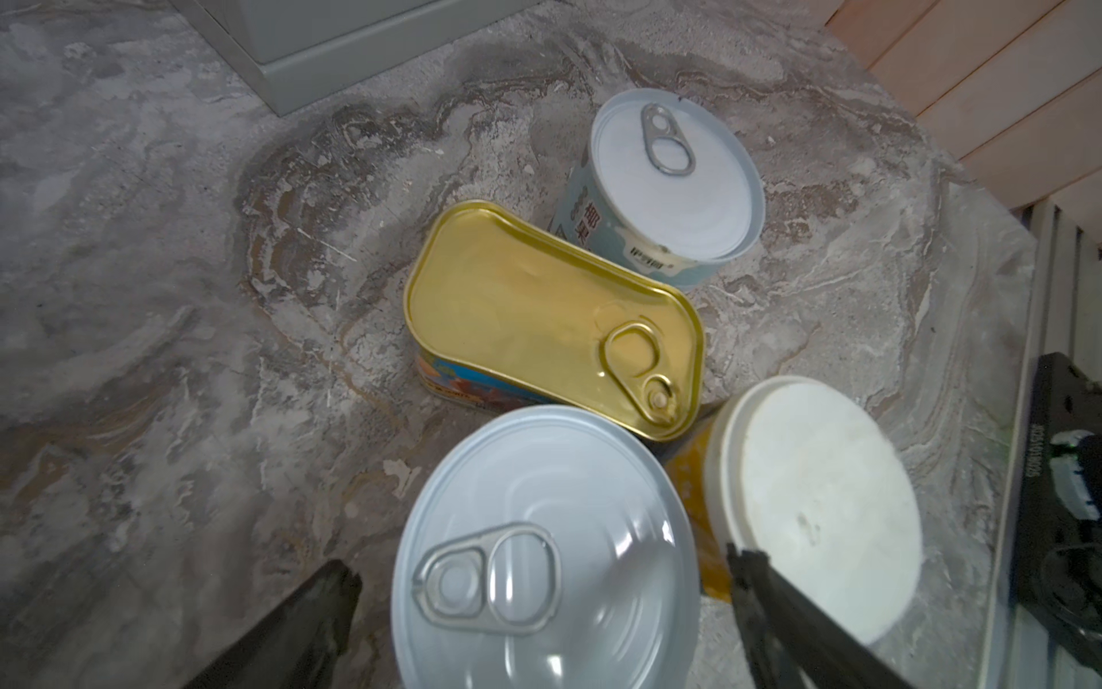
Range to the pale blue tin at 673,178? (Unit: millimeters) 148mm
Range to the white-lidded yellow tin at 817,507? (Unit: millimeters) 102mm
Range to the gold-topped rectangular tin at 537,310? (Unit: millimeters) 127mm
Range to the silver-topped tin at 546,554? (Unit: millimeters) 94mm
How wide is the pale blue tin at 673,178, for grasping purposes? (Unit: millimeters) 75mm
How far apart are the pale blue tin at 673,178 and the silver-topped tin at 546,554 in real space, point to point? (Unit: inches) 5.2in
